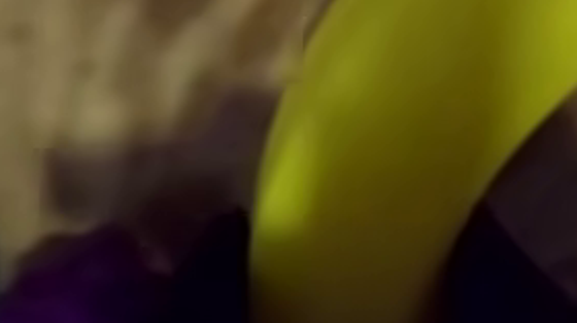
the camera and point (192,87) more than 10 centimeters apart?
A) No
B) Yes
B)

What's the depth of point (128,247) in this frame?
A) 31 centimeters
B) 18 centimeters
B)

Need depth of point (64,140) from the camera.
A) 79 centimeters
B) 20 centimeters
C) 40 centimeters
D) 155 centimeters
B)

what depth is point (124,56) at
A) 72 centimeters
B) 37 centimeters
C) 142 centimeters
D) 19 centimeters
D)

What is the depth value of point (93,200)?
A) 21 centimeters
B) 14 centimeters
A)

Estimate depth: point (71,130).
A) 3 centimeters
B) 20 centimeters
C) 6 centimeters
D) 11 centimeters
B)

